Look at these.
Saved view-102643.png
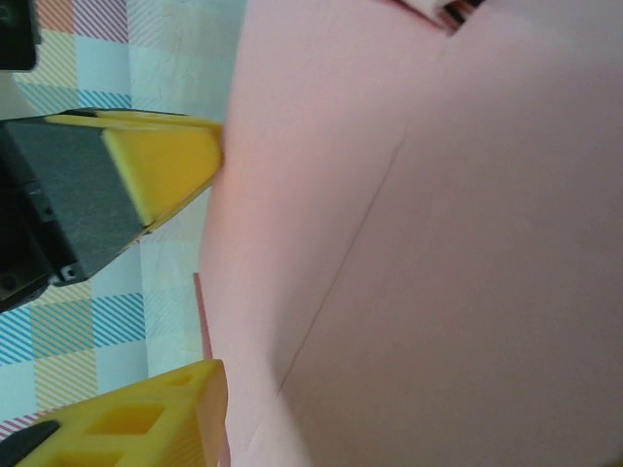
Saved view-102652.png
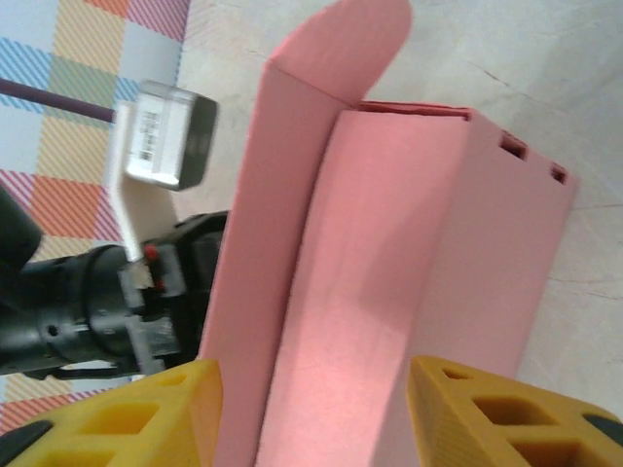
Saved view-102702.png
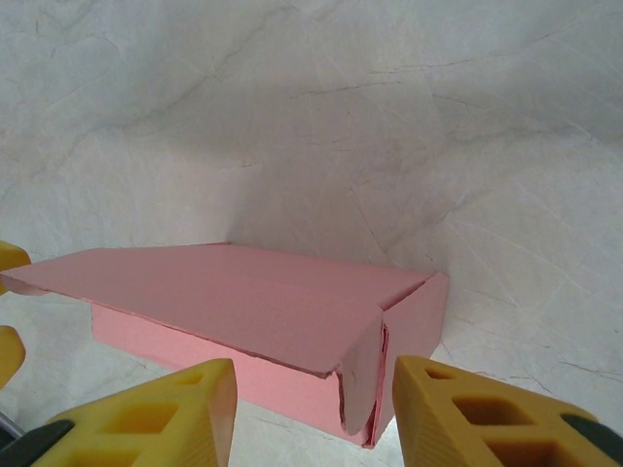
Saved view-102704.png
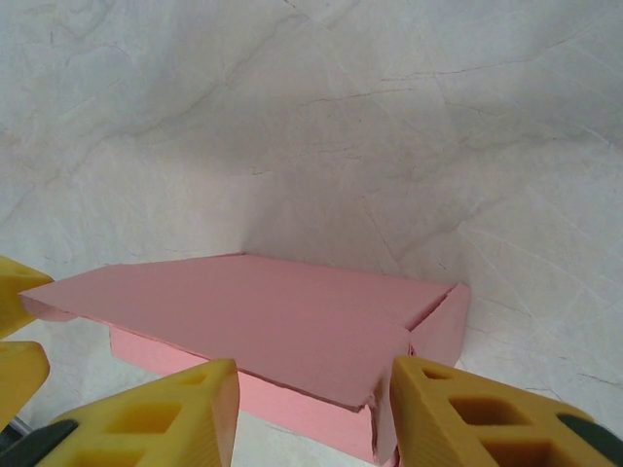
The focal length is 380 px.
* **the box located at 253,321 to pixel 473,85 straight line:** 16 centimetres
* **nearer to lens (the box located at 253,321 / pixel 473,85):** The box located at 253,321
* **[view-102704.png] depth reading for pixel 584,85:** 17 centimetres
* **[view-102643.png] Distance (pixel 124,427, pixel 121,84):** 71 centimetres
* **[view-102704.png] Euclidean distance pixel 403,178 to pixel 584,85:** 9 centimetres
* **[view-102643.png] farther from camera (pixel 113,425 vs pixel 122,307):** Pixel 122,307
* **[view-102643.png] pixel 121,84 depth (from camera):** 66 centimetres
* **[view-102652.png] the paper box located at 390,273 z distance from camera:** 11 centimetres
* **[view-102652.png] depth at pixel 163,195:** 19 centimetres
